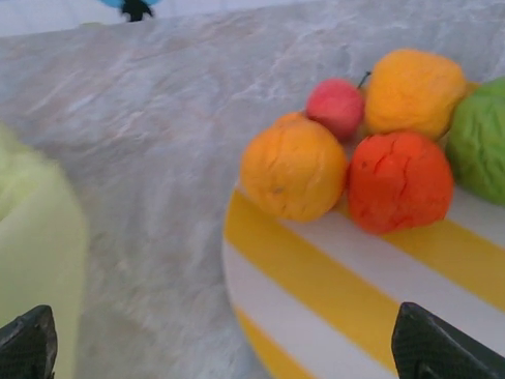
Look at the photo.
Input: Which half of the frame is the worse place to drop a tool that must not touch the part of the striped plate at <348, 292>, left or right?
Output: right
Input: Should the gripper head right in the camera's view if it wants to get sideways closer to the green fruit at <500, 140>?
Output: yes
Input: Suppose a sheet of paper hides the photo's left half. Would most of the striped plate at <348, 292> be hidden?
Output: no
